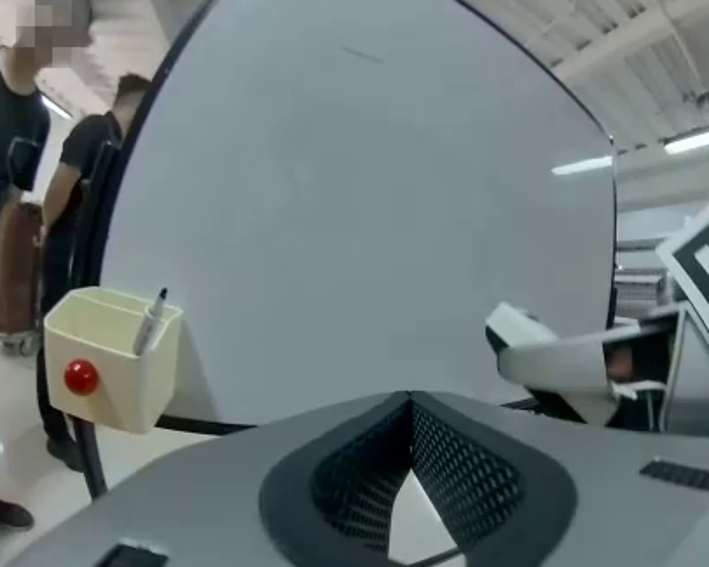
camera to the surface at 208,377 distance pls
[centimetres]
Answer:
Roughly 32.5 cm.
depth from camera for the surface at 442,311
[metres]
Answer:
Roughly 0.404 m.
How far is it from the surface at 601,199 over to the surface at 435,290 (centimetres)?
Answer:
Roughly 66.4 cm.
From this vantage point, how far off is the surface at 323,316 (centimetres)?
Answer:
Roughly 35.8 cm.
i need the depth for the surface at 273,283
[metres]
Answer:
Roughly 0.339 m.
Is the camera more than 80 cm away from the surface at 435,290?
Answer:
Nope.
